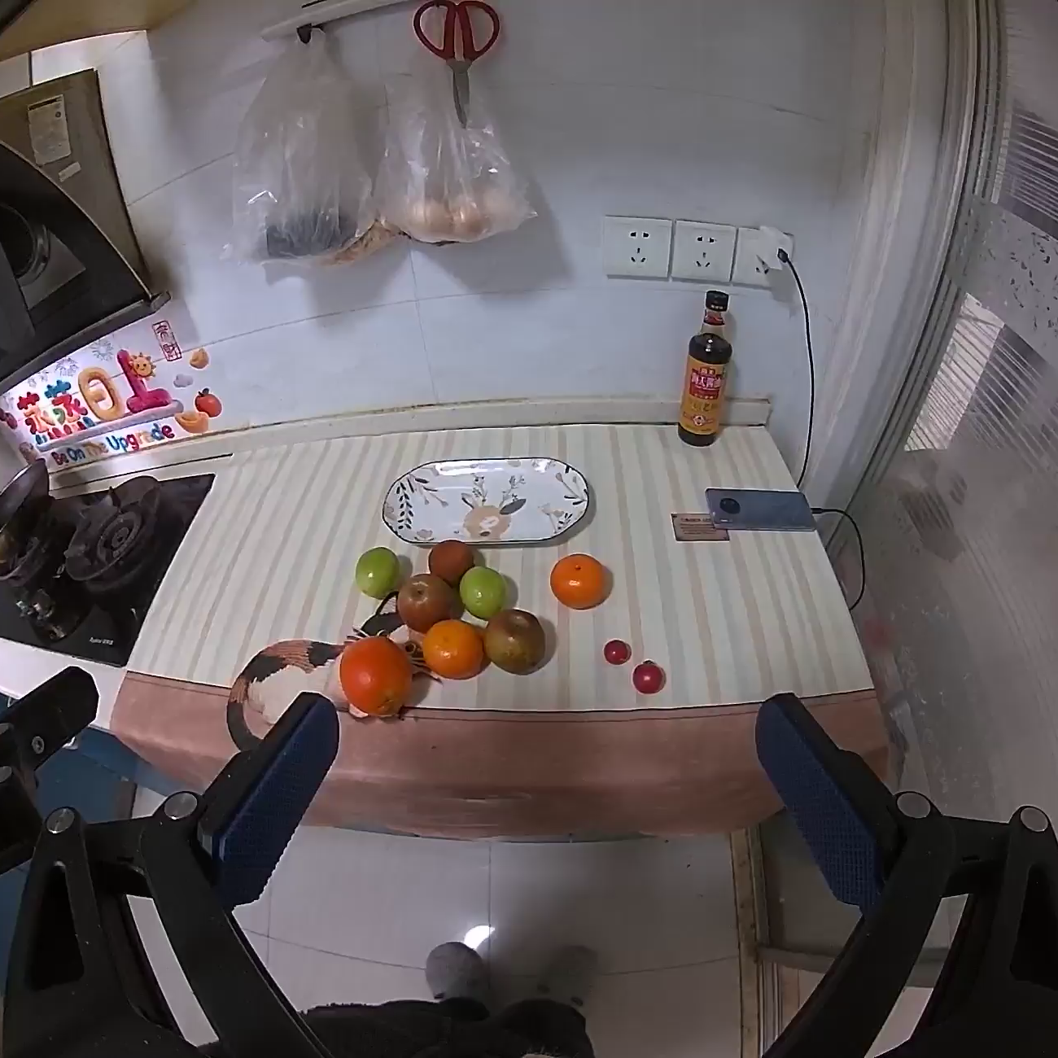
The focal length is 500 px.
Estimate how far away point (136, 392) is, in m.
0.688
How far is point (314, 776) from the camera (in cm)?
9.6
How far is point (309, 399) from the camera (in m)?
0.754
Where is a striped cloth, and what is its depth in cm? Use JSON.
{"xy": [746, 618], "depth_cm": 55.1}
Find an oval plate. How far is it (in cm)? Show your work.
Position in the image: (479, 501)
Edge pixels: (383, 505), (589, 498)
Apparent size = √((589 - 383)² + (505 - 498)²) = 206 px
Real size ≈ 27.9 cm
Distance from the camera = focal length · real size / apparent size = 500 · 27.9 / 206 = 67.7 cm
